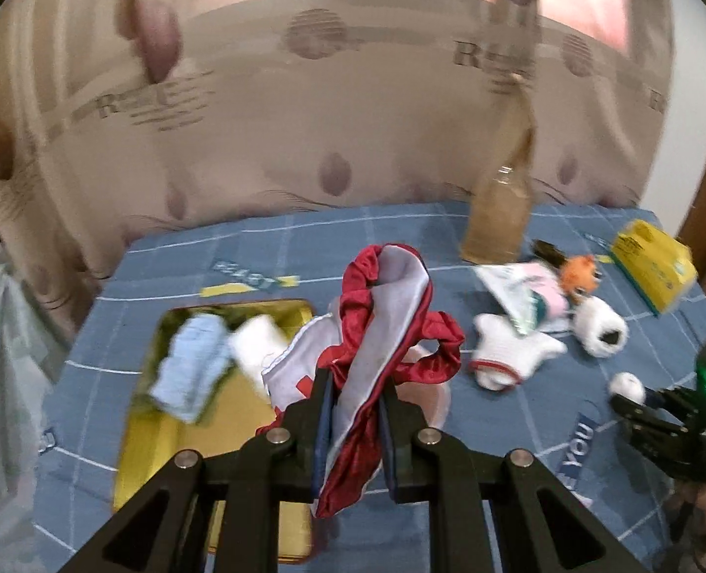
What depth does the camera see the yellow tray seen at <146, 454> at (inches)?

Approximately 8in.

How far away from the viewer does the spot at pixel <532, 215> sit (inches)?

Close to 18in.

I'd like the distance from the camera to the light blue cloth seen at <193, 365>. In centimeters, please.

It's about 26cm away.

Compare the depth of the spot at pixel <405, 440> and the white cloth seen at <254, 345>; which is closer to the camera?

The spot at pixel <405, 440> is in front.

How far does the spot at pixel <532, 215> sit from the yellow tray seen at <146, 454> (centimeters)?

roughly 64cm

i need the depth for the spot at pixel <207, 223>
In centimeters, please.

I'd say 49cm.

